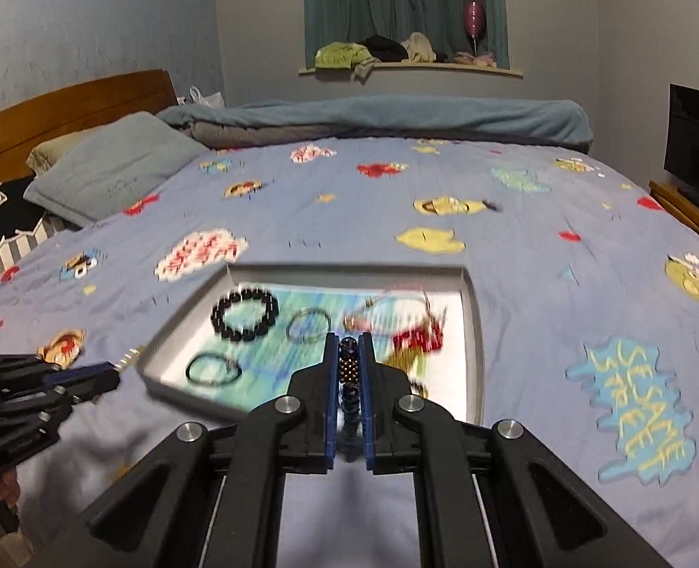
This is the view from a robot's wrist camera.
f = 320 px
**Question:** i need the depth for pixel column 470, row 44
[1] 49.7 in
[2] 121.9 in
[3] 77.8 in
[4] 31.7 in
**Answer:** 3

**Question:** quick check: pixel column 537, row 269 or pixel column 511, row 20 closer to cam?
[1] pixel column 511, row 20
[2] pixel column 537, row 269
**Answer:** 2

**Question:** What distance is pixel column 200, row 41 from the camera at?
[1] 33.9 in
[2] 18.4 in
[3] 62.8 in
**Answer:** 3

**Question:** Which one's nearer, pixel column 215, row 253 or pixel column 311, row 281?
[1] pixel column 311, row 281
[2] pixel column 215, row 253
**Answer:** 1

